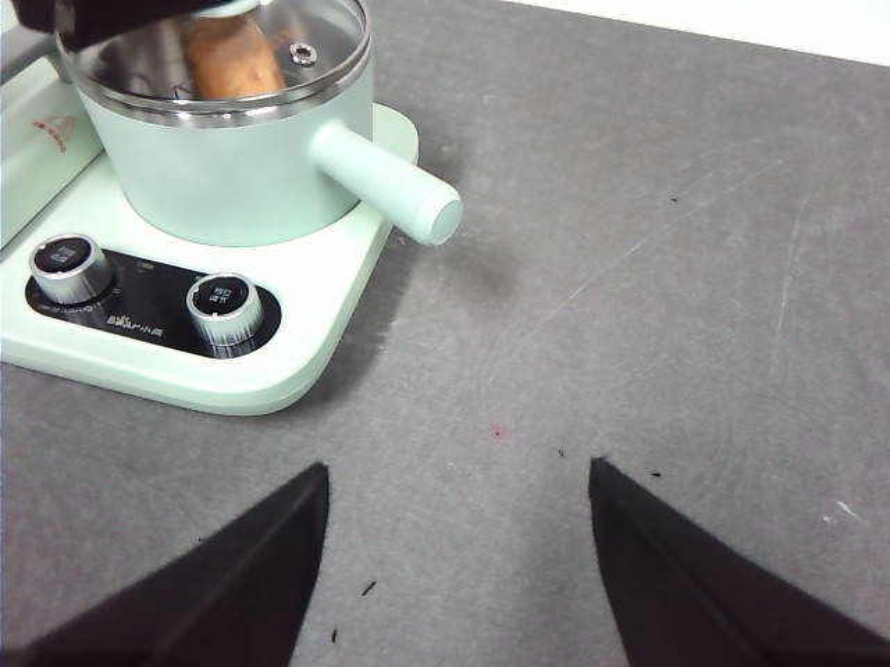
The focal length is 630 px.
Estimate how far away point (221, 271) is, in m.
0.35
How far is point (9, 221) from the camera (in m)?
0.34
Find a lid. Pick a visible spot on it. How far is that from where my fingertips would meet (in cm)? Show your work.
Where the fingertips would meet: pixel (461, 481), depth: about 12.3 cm
Lid: pixel (227, 66), depth: about 32.9 cm
Forward = object depth - fingertip depth = 32.9 - 12.3 = 20.6 cm
Right of the fingertips: about -12.1 cm
Down from the fingertips: about -16.9 cm
Total distance = sqrt(forward^2 + right^2 + down^2) = sqrt(20.6^2 + (-12.1)^2 + (-16.9)^2) = 29.3 cm
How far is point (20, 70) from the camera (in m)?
0.34
